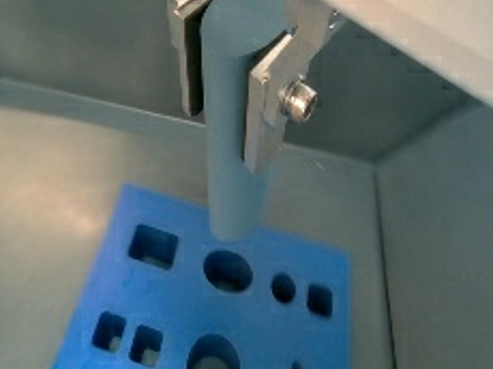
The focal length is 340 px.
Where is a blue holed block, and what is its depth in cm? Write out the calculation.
Pixel: (183, 346)
Edge pixels: (69, 327), (348, 327)
Apparent size = 348 - 69 = 279 px
Actual size ≈ 23.5 cm
Depth = focal length × actual size / apparent size = 340 × 23.5 / 279 = 28.6 cm
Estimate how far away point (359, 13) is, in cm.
6.8
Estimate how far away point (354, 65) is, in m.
0.38
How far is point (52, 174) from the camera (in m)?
0.40
